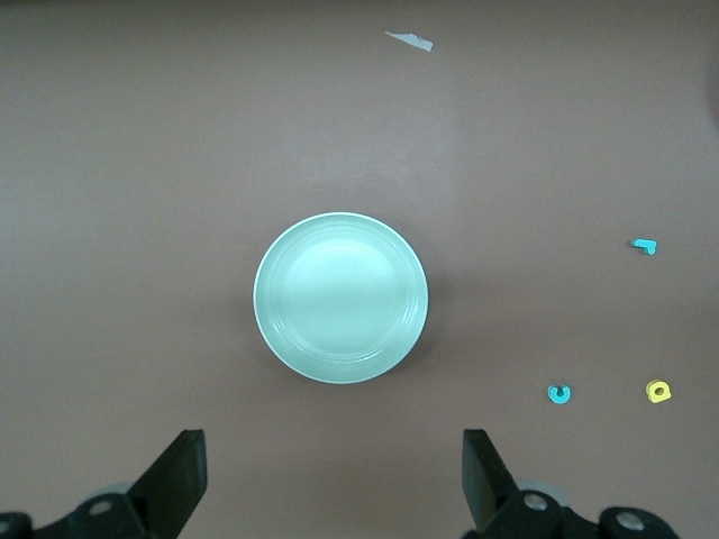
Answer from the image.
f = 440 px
To be level with the round mint-green plate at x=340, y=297, the gripper must still advance 0.354 m.
According to the wrist camera, the round mint-green plate sits relative to the claw's center line at 0.005 m up.
